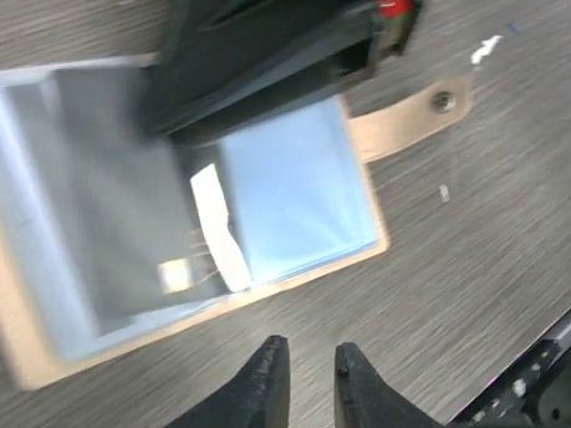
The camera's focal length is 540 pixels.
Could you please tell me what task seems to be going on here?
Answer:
Possibly handling items on an open case
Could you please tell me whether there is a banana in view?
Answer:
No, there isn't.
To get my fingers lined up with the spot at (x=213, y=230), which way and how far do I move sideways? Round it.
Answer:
0.04 m to the left.
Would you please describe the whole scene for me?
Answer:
An open, flat case-like item with a tan edge and a tan strap lies on a grey, wood-grained surface, with grey and light blue areas inside it. A blurry dark object extends over it from the top, and a slim white item rests near its middle. Two dark gripper fingers are at the bottom edge, and some black equipment shows in the lower right corner.
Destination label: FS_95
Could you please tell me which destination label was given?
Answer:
FS_95
